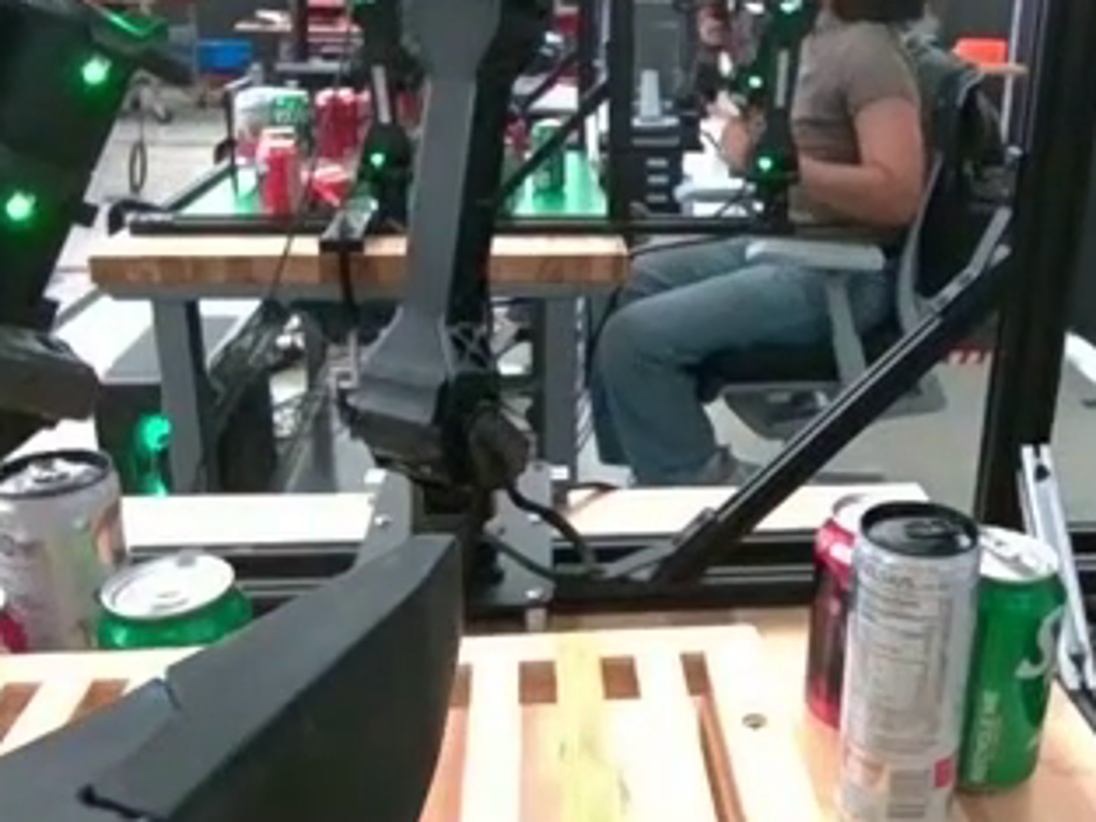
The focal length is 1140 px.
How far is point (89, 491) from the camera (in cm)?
54.3
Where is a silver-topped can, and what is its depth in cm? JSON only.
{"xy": [57, 501], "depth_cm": 53.5}
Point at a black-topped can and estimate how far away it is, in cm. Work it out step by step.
Pixel: (915, 613)
Edges: (844, 666), (966, 678)
Size in pixels = sqrt((966 - 844)^2 + (678 - 666)^2) = 123 px
Actual size: about 5.6 cm
Distance = focal length * actual size / size in pixels = 1140 * 5.6 / 123 = 51.9 cm
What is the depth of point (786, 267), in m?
2.026
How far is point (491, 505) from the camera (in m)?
0.729
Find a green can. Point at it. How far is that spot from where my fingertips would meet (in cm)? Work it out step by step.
Where the fingertips would meet: at (812, 588), depth: about 11.0 cm
Green can: at (1024, 592), depth: about 54.8 cm
Ahead = object depth - fingertip depth = 54.8 - 11.0 = 43.8 cm
Right of the fingertips: about 14.3 cm
Down from the fingertips: about 7.9 cm
Distance = sqrt(ahead^2 + right^2 + down^2) = sqrt(43.8^2 + 14.3^2 + 7.9^2) = 46.7 cm
